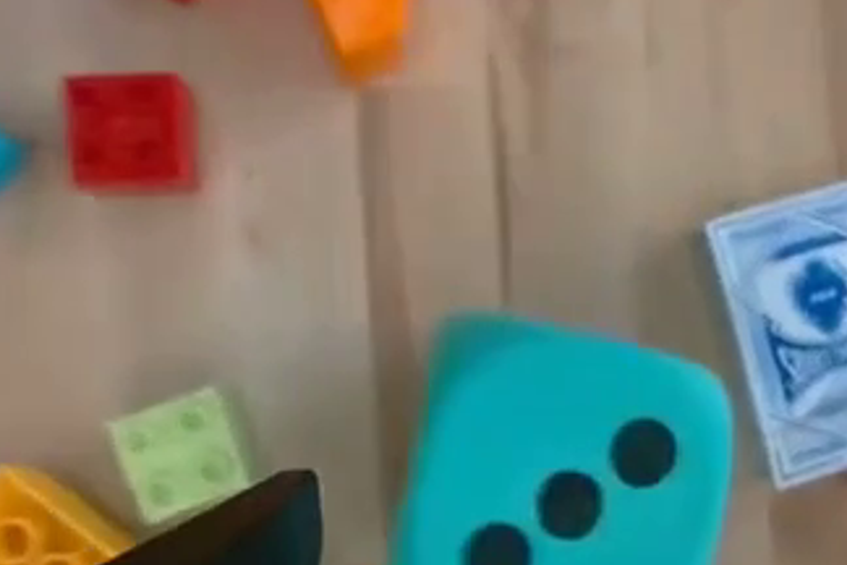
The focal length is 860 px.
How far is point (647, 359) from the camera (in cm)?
21.2
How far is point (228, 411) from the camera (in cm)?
26.3
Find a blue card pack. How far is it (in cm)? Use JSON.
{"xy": [830, 330], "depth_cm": 28.6}
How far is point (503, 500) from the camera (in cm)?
20.6
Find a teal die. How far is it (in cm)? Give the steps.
Pixel: (560, 527)
Edge pixels: (411, 464), (720, 531)
Span in pixels = √((720 − 411)² + (531 − 464)²) = 316 px
True span ≈ 7.9 cm
Distance from the camera = focal length × true span / span in pixels = 860 × 7.9 / 316 = 21.5 cm
